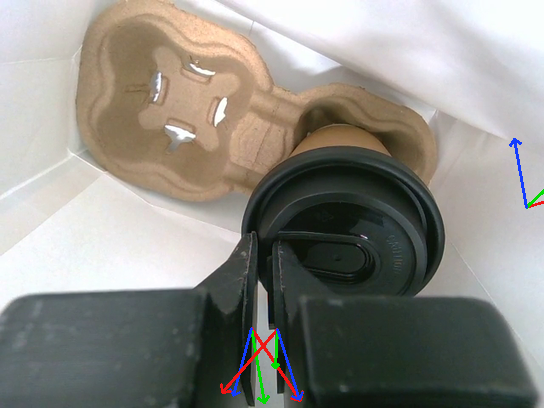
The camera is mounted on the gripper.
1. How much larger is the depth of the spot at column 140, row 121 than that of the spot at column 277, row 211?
2.6 inches
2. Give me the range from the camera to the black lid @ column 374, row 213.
5.2 inches
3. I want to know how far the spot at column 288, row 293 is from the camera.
3.2 inches
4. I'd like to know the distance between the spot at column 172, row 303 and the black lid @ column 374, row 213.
4.3 inches
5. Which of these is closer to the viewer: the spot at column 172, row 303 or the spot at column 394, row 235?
the spot at column 172, row 303
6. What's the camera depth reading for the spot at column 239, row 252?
4.6 inches
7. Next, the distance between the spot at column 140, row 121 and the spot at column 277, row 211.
4.7 inches
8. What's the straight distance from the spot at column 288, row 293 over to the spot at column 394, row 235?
2.8 inches
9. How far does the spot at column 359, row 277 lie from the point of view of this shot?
5.8 inches
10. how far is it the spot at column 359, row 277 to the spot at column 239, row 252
2.4 inches
